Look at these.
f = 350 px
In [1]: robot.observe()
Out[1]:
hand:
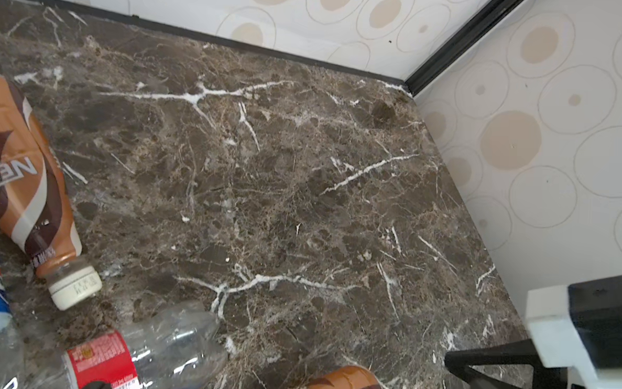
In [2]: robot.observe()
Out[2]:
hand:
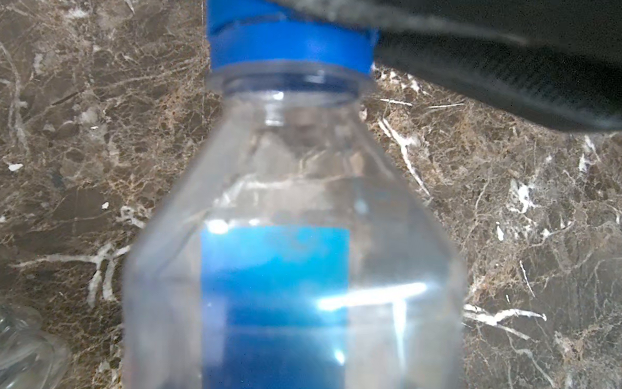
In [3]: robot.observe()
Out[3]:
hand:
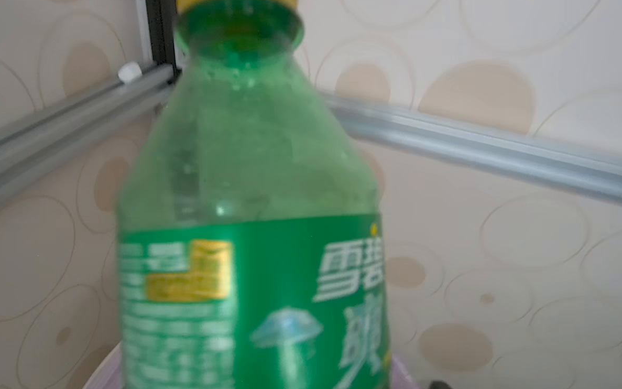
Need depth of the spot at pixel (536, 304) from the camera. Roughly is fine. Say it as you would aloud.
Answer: Four hundred seventy-eight millimetres
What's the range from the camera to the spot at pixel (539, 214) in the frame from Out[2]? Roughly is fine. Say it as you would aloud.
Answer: Three hundred twenty-one millimetres
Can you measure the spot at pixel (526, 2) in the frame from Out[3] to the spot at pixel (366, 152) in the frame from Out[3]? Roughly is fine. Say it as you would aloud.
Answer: One hundred eighty-nine millimetres
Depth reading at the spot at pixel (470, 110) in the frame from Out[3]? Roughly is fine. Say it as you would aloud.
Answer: Three hundred sixty-four millimetres
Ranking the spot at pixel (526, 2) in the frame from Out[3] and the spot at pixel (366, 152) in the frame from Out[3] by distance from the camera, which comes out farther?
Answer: The spot at pixel (366, 152) in the frame from Out[3]
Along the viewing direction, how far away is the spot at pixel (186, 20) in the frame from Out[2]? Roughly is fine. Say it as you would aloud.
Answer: Two hundred seventy-four millimetres
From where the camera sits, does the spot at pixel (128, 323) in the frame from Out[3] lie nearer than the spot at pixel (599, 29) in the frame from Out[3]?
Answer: Yes
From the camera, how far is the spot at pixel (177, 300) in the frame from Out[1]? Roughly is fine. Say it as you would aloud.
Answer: Three hundred five millimetres
